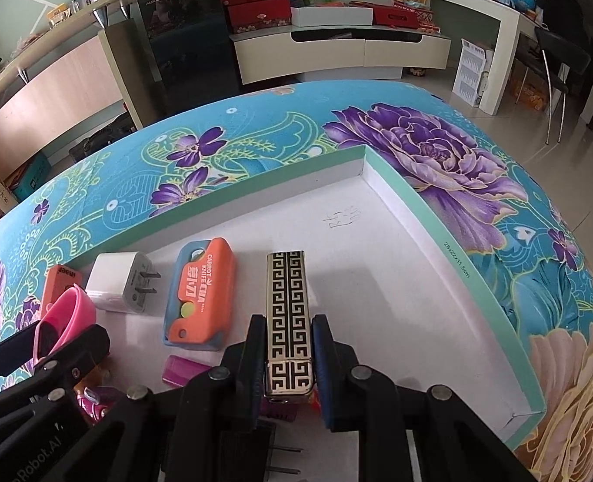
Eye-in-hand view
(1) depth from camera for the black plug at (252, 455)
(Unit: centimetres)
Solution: Estimated at 8.9cm.
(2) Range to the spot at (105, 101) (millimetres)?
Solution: That's 961mm.
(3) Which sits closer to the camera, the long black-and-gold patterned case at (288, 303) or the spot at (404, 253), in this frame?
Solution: The long black-and-gold patterned case at (288, 303), I think.
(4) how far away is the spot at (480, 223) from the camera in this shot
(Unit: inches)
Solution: Roughly 7.2in.
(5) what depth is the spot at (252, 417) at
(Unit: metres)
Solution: Close to 0.062m.
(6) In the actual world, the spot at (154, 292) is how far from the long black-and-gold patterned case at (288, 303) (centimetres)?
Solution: Best guess: 10.2cm.
